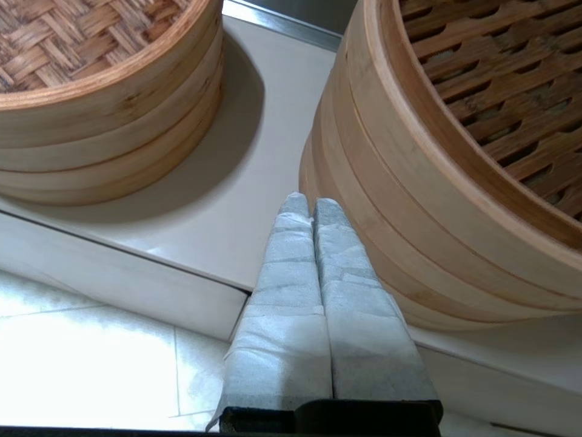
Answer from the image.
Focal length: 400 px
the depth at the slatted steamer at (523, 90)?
about 25.1 cm
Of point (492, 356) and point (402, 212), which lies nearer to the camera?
point (402, 212)
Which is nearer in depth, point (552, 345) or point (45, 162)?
point (45, 162)
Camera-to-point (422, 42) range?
about 24.5 cm
